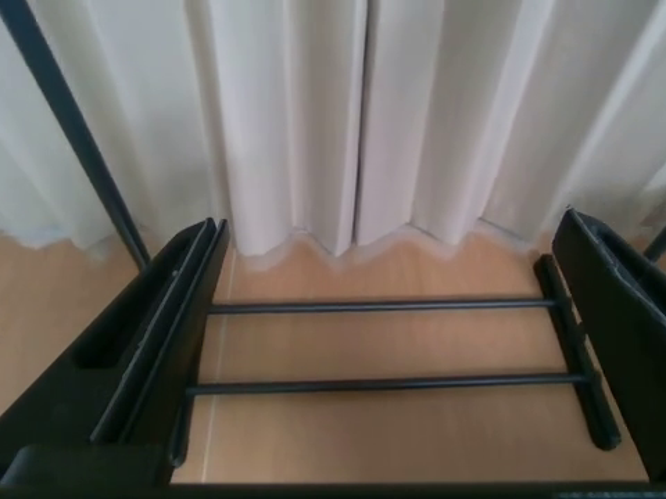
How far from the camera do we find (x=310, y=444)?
2.574 ft

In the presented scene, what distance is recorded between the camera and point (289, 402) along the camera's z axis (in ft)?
2.723

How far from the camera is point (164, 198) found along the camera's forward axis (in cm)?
89.2

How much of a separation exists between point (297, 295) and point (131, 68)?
519 mm

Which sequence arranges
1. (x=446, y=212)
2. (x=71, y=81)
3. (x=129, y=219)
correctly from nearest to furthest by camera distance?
(x=129, y=219) → (x=71, y=81) → (x=446, y=212)

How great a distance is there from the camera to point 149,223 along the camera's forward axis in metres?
0.970

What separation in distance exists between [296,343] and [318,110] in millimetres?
447

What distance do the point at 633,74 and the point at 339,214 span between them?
54.3 centimetres

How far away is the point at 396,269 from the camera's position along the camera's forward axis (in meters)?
1.015

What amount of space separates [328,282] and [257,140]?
35.6 centimetres

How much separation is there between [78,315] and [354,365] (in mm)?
575

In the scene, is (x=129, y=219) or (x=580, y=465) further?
(x=580, y=465)

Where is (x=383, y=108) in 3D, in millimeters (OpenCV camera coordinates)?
(82, -228, 727)

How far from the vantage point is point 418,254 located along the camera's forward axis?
1.043 meters

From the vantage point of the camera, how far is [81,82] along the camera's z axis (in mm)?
718

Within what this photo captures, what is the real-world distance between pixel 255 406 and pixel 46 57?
627 mm

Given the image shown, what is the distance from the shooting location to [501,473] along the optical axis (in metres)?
0.748

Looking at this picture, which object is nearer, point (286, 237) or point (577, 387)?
point (577, 387)

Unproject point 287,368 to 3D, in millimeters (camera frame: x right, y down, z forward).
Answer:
(-85, 226, 869)

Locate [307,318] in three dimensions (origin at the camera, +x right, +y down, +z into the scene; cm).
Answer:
(-5.2, 14.1, 93.6)

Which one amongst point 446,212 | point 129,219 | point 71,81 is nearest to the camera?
point 129,219

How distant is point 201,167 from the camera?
2.793 feet
